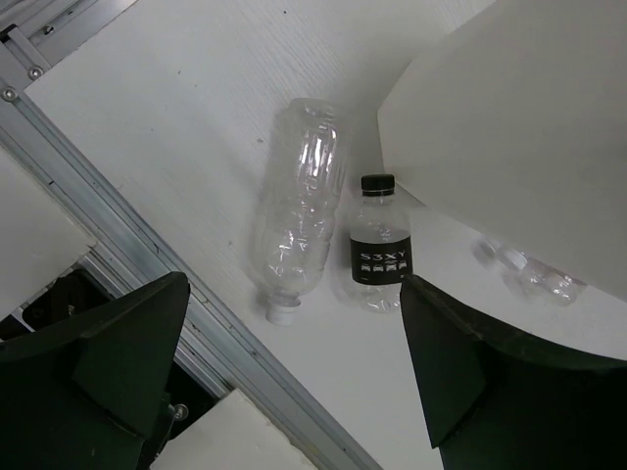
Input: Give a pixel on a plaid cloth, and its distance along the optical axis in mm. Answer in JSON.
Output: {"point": null, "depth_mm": null}
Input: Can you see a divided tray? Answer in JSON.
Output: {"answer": false}
Input: depth from camera for the point at (x=605, y=281)
Use mm. A rough figure will do. Answer in JSON.
Output: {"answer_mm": 170}
Input: Give the pixel coordinates of a black-cap bottle. Answer in JSON.
Output: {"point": [379, 245]}
